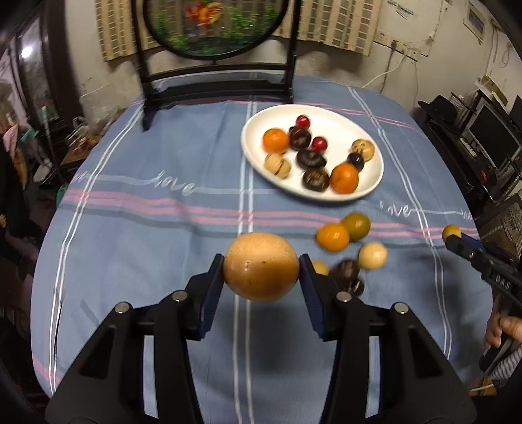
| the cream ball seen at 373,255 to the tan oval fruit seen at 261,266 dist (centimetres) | 18.3 |
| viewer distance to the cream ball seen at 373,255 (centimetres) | 21.8 |
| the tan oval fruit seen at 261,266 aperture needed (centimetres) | 4.4 |
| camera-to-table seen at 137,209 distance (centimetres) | 26.1 |
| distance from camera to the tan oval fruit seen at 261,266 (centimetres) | 10.4 |
